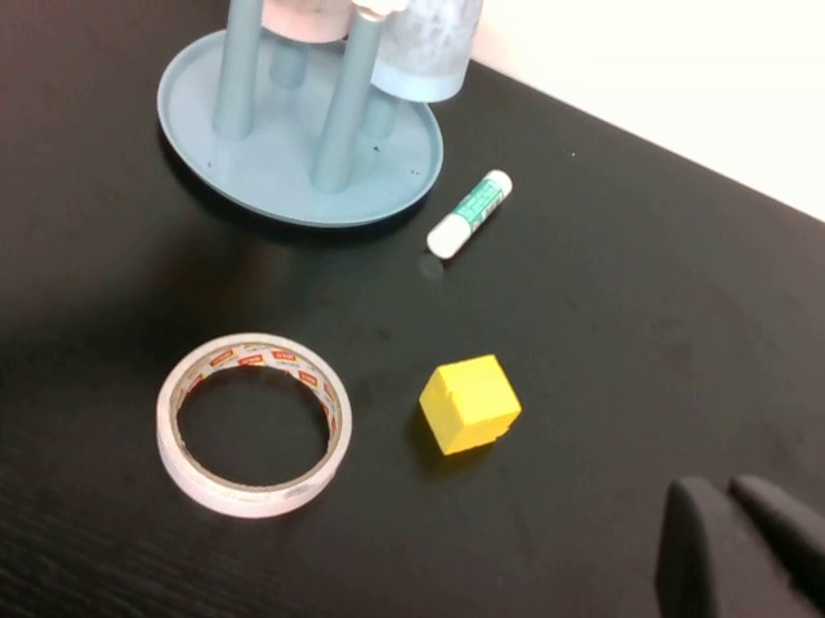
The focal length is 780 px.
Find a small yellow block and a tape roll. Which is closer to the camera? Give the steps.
Small yellow block: at (471, 406), depth: about 38.3 cm
Tape roll: at (219, 495), depth: about 34.0 cm
Compare the depths: 34.0 < 38.3
Closer to the camera: tape roll
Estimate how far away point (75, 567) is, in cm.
32.1
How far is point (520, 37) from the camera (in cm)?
59.3
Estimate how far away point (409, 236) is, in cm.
48.0
